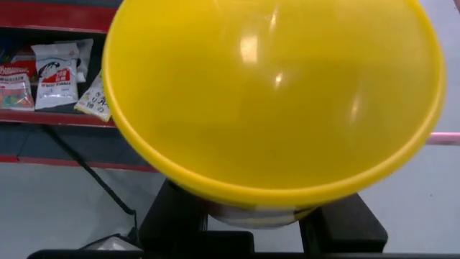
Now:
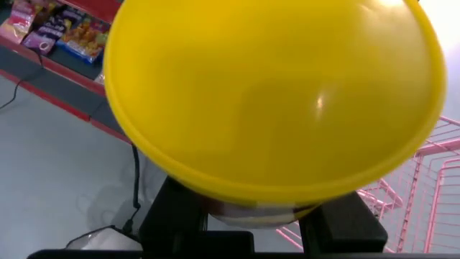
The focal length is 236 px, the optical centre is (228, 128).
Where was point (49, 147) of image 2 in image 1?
out of view
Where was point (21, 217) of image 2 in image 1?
out of view
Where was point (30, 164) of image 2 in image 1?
out of view
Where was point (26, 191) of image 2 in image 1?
out of view
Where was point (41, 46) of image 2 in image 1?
out of view
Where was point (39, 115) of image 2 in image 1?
out of view
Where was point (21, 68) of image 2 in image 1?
out of view
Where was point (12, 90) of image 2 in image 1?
out of view
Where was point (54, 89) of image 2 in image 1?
out of view
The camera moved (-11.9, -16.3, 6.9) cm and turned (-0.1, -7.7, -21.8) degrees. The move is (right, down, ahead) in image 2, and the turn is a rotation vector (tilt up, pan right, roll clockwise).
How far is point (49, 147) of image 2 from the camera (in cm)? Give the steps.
Same point in image 1: out of view, so can't triangulate
Depth by eye ≈ 116.4 cm
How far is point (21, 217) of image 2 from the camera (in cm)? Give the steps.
Same point in image 1: out of view, so can't triangulate
Depth by eye ≈ 105.5 cm
